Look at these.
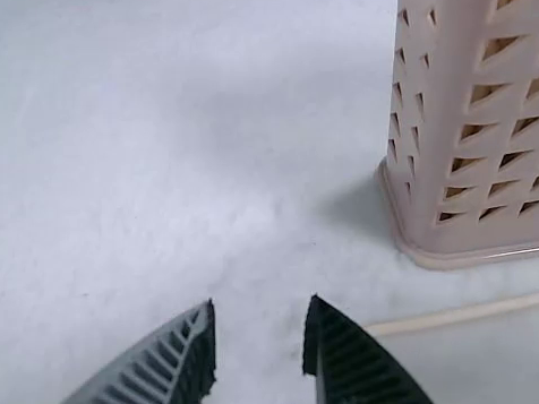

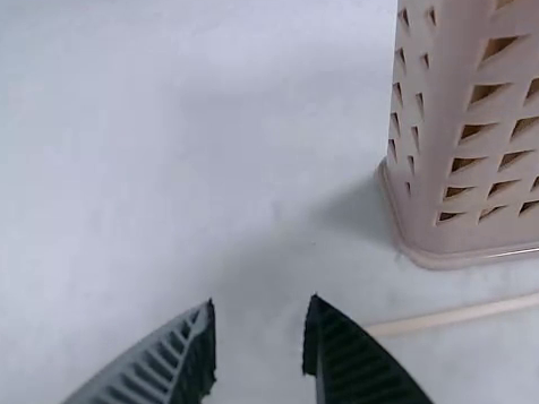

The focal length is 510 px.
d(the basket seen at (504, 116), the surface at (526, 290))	8.6 cm
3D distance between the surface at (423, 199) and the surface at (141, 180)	15.2 cm
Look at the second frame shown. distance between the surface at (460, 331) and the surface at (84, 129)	23.7 cm
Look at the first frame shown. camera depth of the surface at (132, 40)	37.0 cm
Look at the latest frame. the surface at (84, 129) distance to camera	31.2 cm
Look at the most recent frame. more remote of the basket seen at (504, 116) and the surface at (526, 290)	the surface at (526, 290)
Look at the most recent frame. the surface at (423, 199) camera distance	20.4 cm
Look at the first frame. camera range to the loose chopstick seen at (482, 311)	21.2 cm
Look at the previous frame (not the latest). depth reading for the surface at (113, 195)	27.4 cm
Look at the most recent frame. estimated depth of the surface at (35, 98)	33.8 cm
